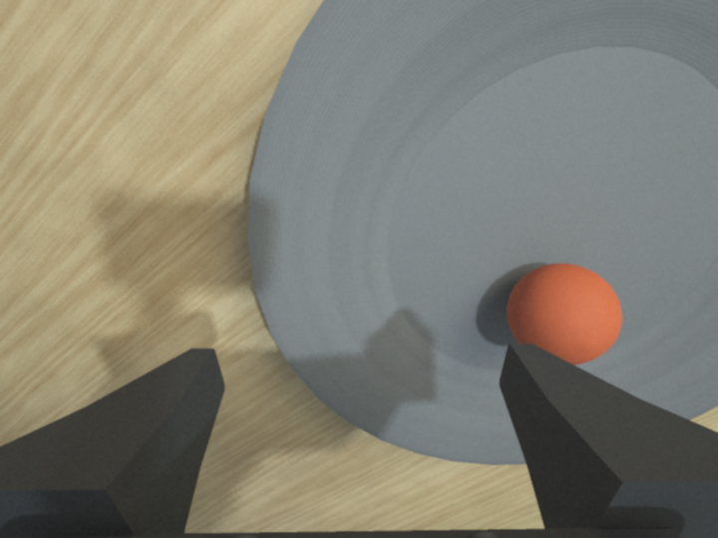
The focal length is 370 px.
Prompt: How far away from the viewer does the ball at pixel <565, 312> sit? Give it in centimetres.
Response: 12.9 cm

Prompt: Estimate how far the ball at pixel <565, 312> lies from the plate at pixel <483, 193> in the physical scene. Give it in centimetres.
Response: 5.2 cm

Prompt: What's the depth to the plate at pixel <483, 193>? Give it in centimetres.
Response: 14.3 cm

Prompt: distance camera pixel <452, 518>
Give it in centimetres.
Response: 26.1 cm

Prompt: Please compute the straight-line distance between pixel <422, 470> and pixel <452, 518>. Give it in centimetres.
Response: 6.2 cm

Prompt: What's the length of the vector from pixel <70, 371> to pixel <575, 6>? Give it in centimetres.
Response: 25.8 cm

